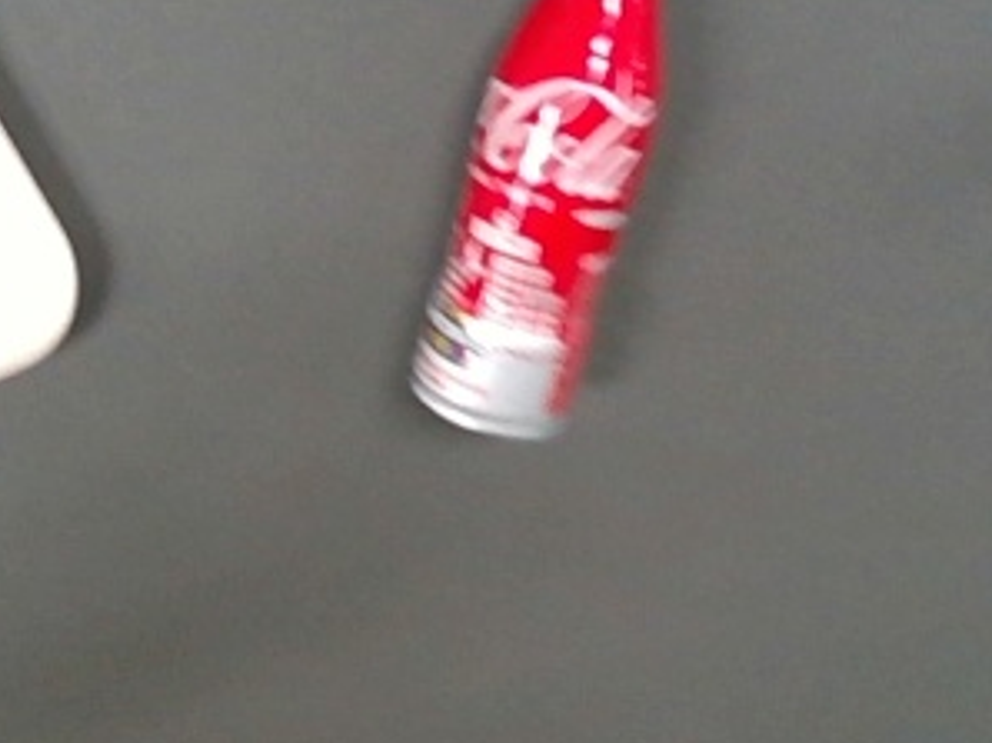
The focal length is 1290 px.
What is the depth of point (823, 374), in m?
0.460
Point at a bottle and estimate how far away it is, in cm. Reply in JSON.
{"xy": [570, 104], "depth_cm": 37.3}
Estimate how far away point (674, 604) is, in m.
0.491
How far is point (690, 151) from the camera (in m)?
0.430
